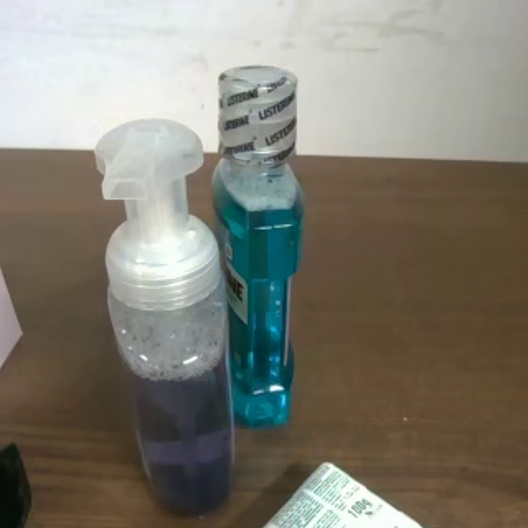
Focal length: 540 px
**Would 6 centimeters of travel straight ahead put the fingertips further forward than the foam pump bottle located at (164, 269)?
Options: Yes | No**
No

**The foam pump bottle located at (164, 269) is fixed in place; which horizontal direction should the teal mouthwash bottle located at (256, 185) be shifted to reach it?
Options: left | right**
left

**If the gripper were moved 30 centimeters forward, would its fingertips stop short of the teal mouthwash bottle located at (256, 185)?
Options: Yes | No**
No

**Which way in the image, up or down, should the robot move the teal mouthwash bottle located at (256, 185) to put it at the foam pump bottle located at (164, 269)?
Options: up | down**
down

